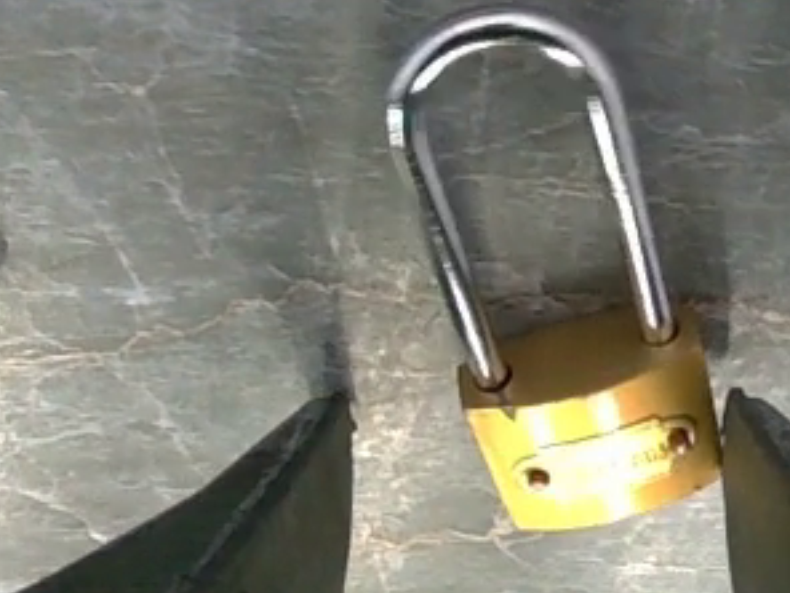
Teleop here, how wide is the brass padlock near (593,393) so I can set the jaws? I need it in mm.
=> about 26 millimeters
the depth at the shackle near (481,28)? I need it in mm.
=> about 117 millimeters
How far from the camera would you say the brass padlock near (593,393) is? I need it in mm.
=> about 137 millimeters
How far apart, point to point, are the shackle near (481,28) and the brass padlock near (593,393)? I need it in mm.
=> about 45 millimeters
